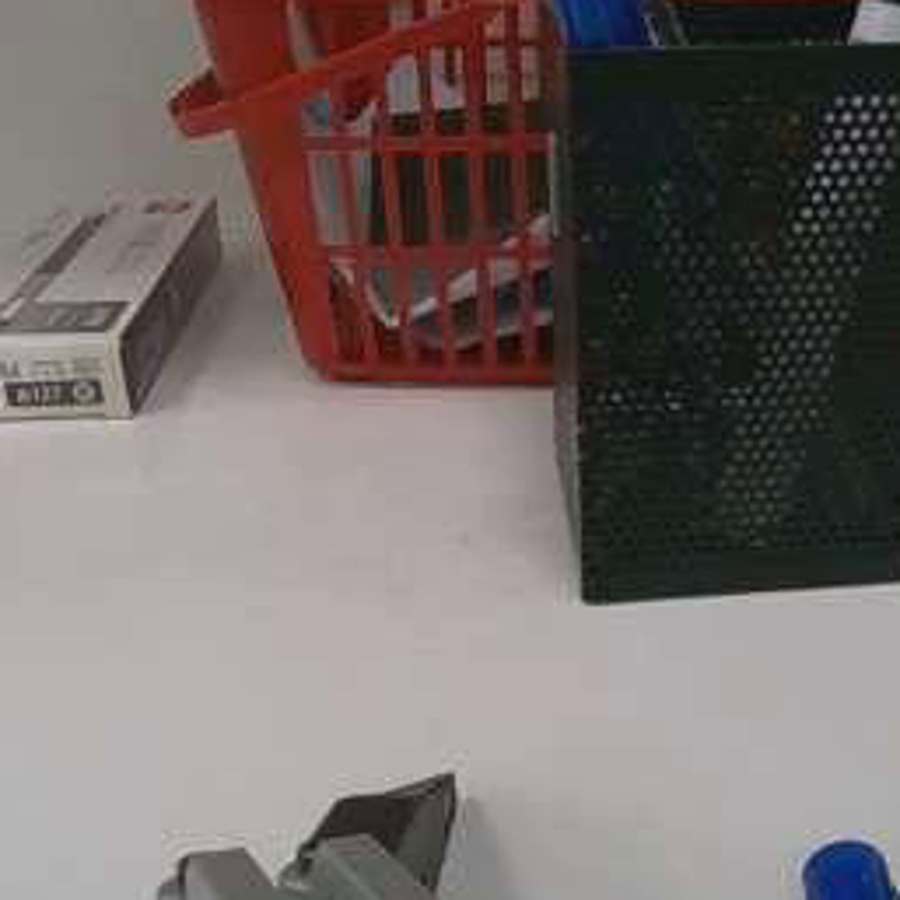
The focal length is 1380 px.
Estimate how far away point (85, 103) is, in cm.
50.5
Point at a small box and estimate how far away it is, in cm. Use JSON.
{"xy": [61, 306], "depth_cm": 38.0}
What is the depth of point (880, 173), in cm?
24.8
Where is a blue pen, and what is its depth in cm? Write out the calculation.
Pixel: (849, 884)
Edges: (800, 889), (898, 889)
Size in the image = 898 - 800 = 98 px
Physical size ≈ 1.4 cm
Distance from the camera = focal length × physical size / size in the image = 1380 × 1.4 / 98 = 19.7 cm
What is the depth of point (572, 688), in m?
0.258
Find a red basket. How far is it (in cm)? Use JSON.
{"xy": [421, 75], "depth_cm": 32.6}
